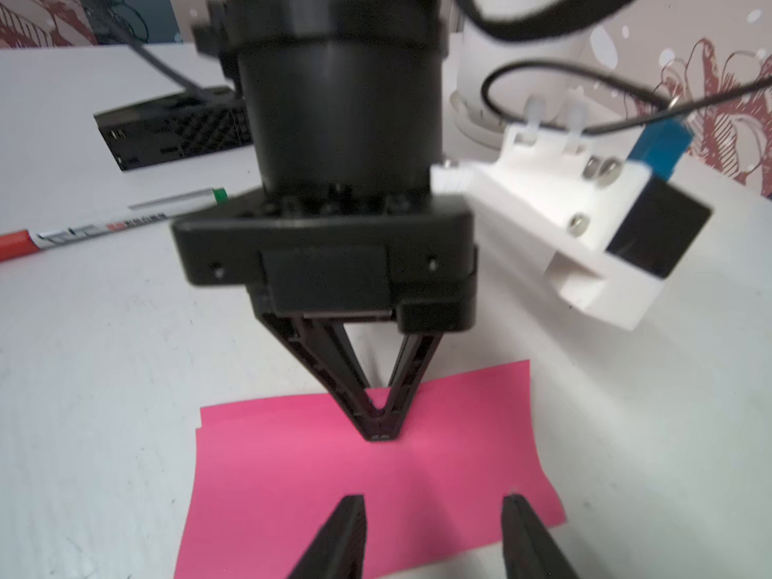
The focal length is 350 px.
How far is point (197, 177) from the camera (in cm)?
25.9
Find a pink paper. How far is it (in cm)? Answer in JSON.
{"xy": [283, 454], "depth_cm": 15.2}
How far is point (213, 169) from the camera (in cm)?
26.8
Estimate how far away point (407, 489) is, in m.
0.151
